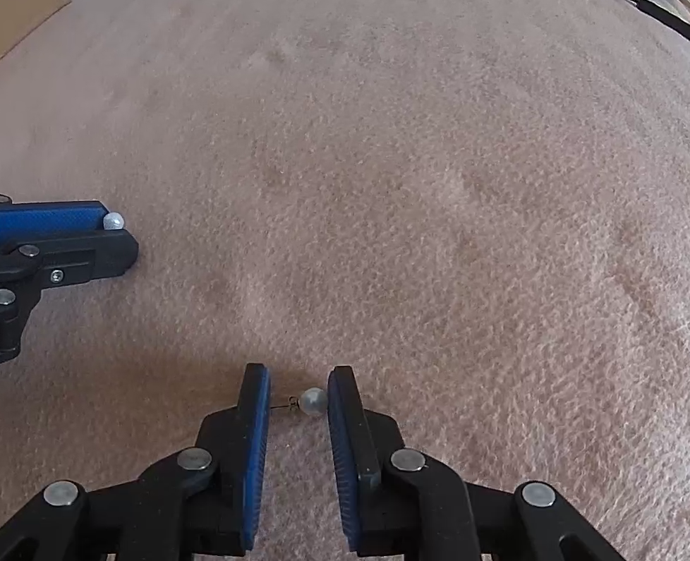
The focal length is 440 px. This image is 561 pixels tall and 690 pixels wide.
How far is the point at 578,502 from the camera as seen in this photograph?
111mm

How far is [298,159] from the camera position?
0.567ft

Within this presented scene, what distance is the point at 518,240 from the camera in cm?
15.5

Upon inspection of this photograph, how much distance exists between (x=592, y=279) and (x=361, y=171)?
10.1cm

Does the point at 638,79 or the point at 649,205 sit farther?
the point at 638,79

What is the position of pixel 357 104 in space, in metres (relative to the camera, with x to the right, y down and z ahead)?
(0.007, -0.080, 0.188)

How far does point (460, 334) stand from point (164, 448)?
10.1 cm

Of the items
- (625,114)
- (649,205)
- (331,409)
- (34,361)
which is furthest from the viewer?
(625,114)

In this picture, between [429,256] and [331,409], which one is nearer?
[331,409]

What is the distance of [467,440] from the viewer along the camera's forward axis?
0.403ft

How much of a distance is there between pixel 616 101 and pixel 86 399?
291 millimetres

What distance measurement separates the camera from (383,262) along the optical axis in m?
0.151

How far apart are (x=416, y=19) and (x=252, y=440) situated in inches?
9.80

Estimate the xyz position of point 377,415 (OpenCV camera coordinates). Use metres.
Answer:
(0.008, 0.030, 0.094)

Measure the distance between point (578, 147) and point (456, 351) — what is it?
120 millimetres

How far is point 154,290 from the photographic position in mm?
146

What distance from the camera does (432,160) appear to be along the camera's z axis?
172 mm

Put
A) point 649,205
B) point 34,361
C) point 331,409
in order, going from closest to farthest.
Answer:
point 331,409 → point 34,361 → point 649,205

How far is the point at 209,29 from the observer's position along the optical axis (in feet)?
0.750

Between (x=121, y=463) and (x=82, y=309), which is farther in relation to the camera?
(x=82, y=309)

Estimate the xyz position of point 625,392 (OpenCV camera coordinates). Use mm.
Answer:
(100, 40, 127)

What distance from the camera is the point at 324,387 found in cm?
13.1

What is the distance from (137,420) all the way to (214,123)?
0.134 metres
